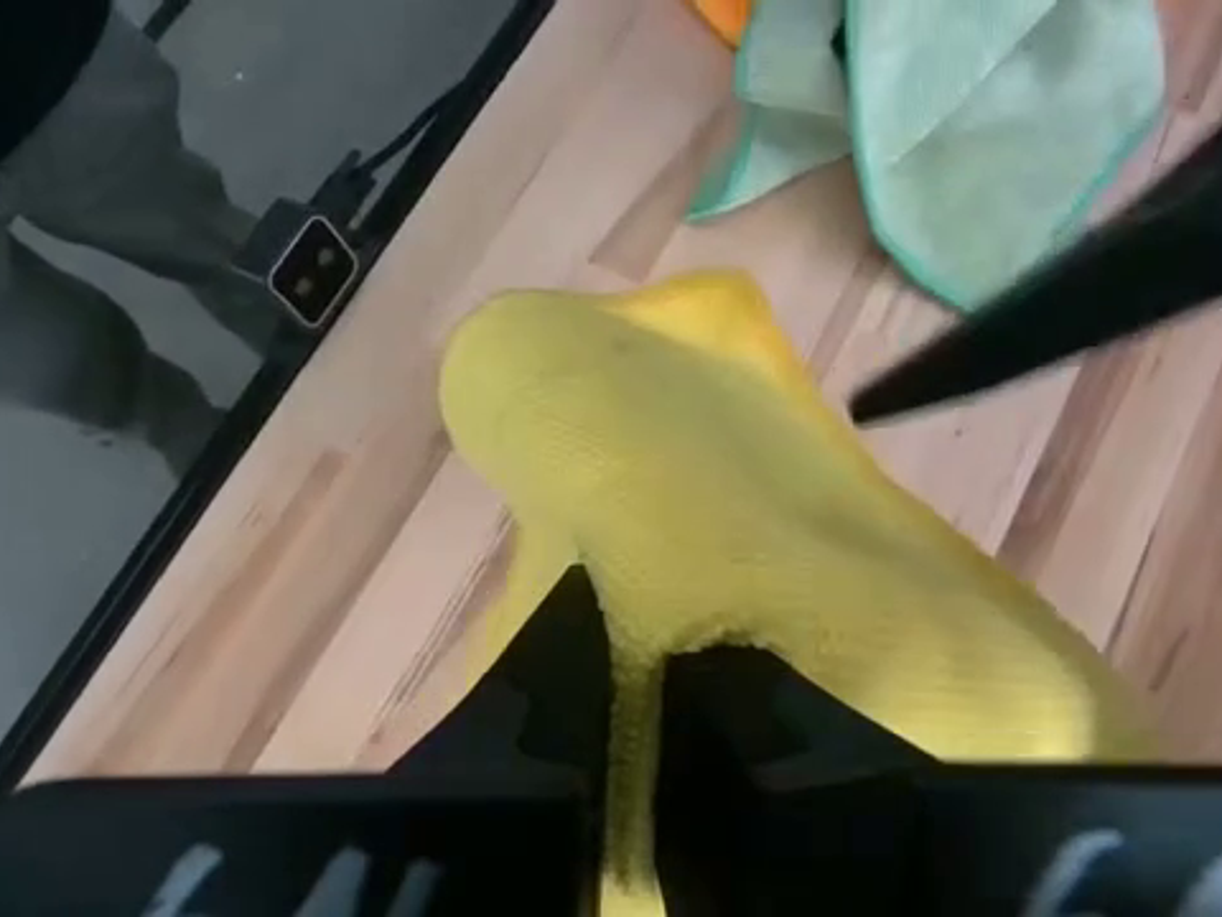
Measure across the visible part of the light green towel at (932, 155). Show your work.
Physical span ~ 16.9 cm
Endpoints: (731, 155), (1126, 155)
Span in the image = 1126 - 731 = 395 px
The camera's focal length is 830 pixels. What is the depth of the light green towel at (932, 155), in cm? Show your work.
Depth = focal length * physical span / span in the image = 830 * 16.9 / 395 = 35.5 cm
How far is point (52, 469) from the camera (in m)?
1.438
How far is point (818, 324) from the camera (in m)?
0.362
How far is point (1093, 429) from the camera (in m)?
0.321
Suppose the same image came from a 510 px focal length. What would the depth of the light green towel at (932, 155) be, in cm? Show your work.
Depth = focal length * physical span / span in the image = 510 * 16.9 / 395 = 21.8 cm
